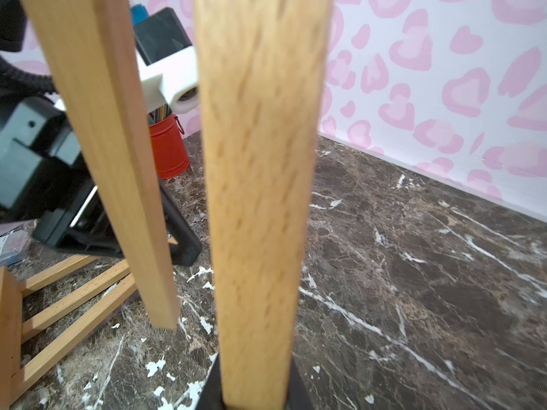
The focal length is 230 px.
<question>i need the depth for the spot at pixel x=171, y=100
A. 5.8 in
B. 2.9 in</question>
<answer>A.</answer>
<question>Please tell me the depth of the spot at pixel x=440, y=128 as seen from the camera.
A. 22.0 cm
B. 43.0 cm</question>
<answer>B.</answer>
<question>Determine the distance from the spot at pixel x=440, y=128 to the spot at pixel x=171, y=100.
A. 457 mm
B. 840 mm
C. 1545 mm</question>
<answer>A.</answer>
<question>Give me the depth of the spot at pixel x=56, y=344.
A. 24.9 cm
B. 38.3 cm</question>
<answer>A.</answer>
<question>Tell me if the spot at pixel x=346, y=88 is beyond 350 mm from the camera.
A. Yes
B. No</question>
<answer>A.</answer>
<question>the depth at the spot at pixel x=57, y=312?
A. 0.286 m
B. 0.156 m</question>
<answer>A.</answer>
